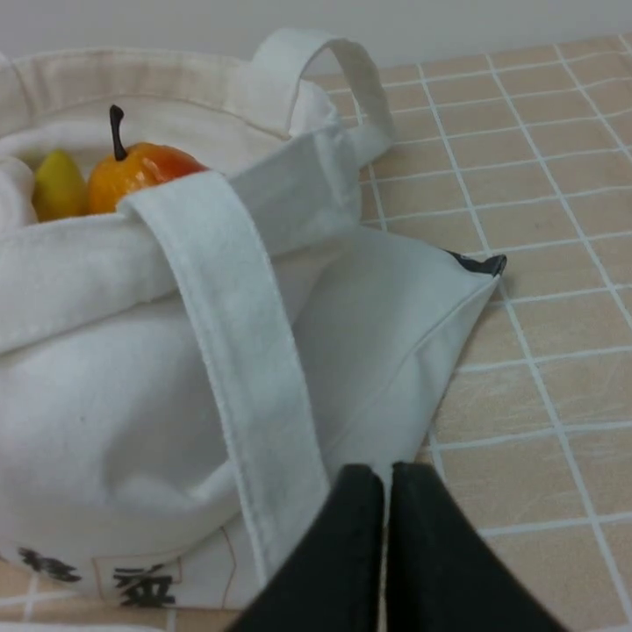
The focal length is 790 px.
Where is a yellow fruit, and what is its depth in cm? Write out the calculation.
Position in the image: (59, 181)
Endpoints: (34, 189), (84, 180)
Size in the image = √((84 - 34)² + (189 - 180)²) = 51 px
Actual size ≈ 1.9 cm
Distance from the camera = focal length · actual size / size in the image = 790 · 1.9 / 51 = 29.4 cm
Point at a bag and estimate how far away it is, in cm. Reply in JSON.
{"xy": [86, 396], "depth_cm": 19.7}
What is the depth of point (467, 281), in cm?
33.8
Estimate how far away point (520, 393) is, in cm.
30.3
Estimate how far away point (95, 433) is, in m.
0.197
